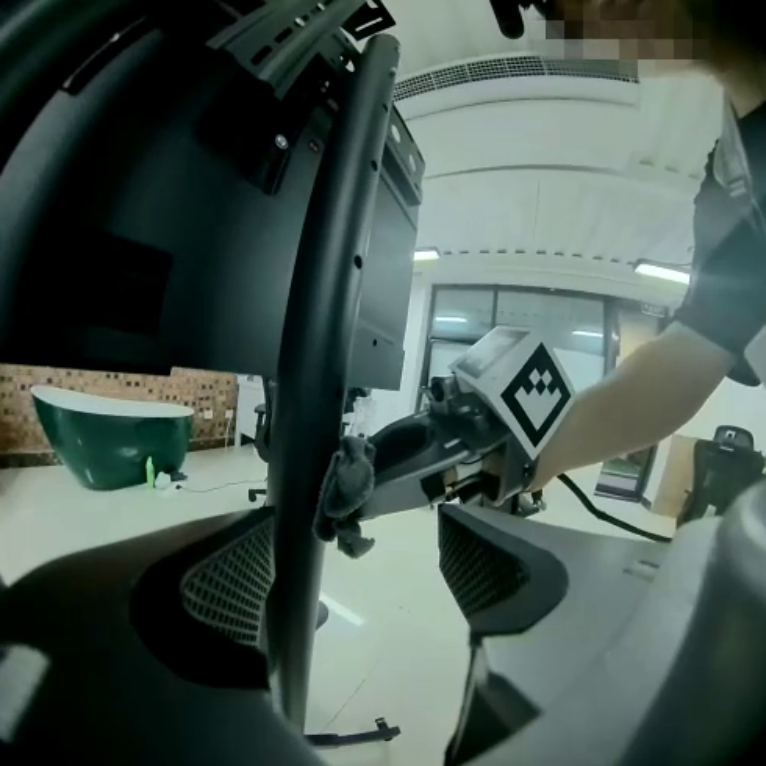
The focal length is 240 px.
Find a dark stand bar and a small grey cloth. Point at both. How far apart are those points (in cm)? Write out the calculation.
Dark stand bar: pixel (322, 304), depth ≈ 14.0 cm
Small grey cloth: pixel (347, 485), depth ≈ 12.6 cm
Gap in the image plane ≈ 10.8 cm
Depth gap = 14.0 - 12.6 = 1.4 cm
Total distance = √(gap in the image plane² + depth gap²) = √(10.8² + 1.4²) = 10.9 cm
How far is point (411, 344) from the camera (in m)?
3.474
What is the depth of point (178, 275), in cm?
13.6
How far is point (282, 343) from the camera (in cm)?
14.9
